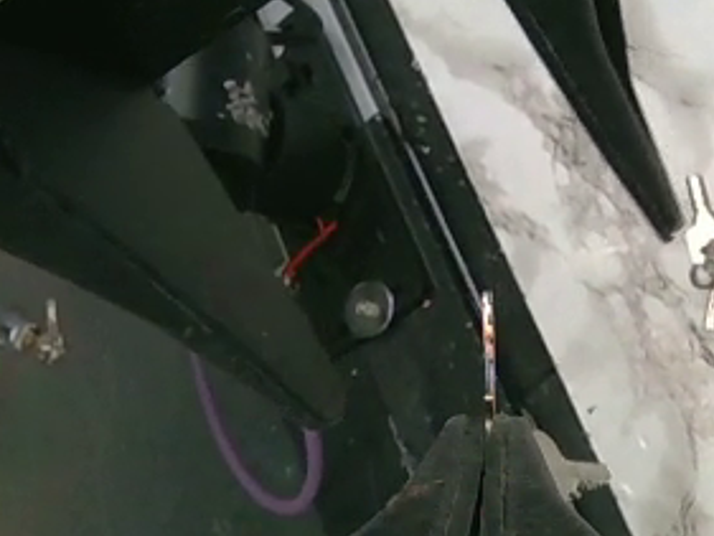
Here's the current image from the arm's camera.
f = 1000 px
<question>Quick one: depth of the point at (x=102, y=268) (inches)? Return JSON.</question>
<answer>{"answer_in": 6.5}</answer>
<question>Give me the difference in range between the point at (x=135, y=529) and the point at (x=537, y=301), the first being farther. Report lengths in inches. Return JSON.</question>
<answer>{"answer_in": 5.3}</answer>
<question>Please tell me the depth of the point at (x=199, y=494) as seen from the camera. Report lengths in inches. Return JSON.</question>
<answer>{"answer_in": 22.7}</answer>
